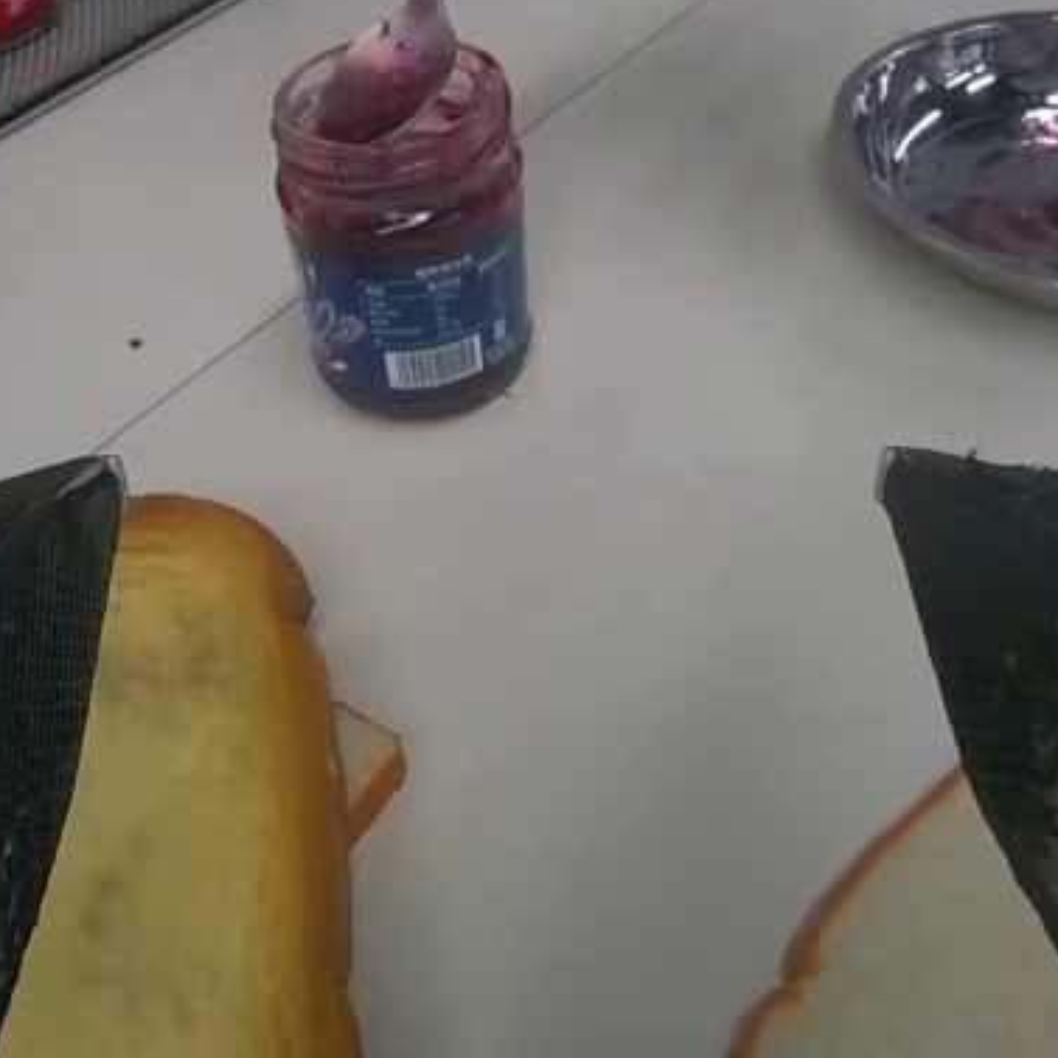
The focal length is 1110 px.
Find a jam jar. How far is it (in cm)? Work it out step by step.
Location: (399, 220)
Endpoints: (290, 236), (520, 224)
Apparent size = √((520 − 290)² + (236 − 224)²) = 230 px
Actual size ≈ 5.1 cm
Distance = focal length × actual size / apparent size = 1110 × 5.1 / 230 = 24.6 cm
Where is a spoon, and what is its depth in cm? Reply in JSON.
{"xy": [388, 77], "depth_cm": 24.1}
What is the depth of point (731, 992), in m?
0.177
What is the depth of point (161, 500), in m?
0.228
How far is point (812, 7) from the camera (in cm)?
40.4
